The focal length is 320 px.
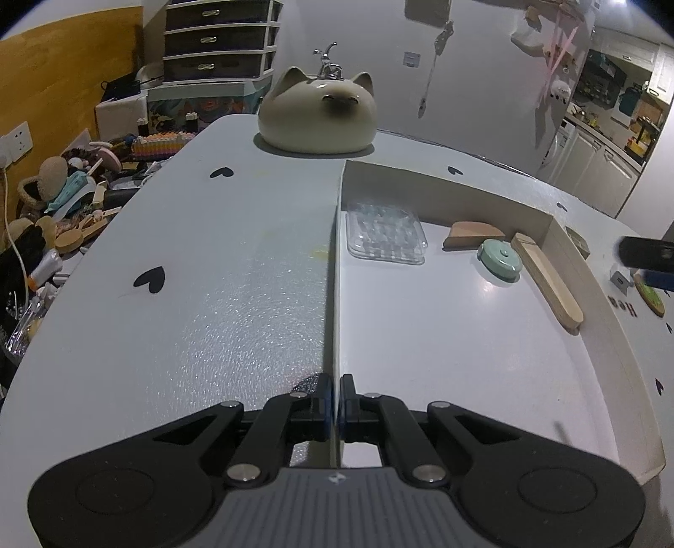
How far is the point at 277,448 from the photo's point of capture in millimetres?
69

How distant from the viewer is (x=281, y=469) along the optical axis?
6.0cm

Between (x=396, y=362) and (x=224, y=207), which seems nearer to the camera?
(x=396, y=362)

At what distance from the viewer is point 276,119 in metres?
0.347

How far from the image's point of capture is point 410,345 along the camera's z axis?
0.212 meters

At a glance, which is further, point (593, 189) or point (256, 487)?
point (593, 189)

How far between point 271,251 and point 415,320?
128 mm

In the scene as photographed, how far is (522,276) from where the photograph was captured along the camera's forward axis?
287 mm

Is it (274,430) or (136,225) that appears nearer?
(274,430)

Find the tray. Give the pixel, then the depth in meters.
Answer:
(566, 249), 0.279 meters

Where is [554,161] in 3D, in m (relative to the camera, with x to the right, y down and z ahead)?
(1.900, -1.272, 2.024)

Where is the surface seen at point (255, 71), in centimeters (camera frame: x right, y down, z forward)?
(-22.7, -66.5, 68.1)

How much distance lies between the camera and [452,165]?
1.475 feet

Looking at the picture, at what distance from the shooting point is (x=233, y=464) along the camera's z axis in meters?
0.061

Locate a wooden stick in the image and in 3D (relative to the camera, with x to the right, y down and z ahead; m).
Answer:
(547, 280), at (0.217, -0.029, 0.269)

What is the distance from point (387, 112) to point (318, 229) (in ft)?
3.055

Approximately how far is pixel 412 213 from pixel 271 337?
0.187 metres

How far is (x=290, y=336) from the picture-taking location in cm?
20.4

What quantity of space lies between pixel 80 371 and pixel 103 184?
670 millimetres
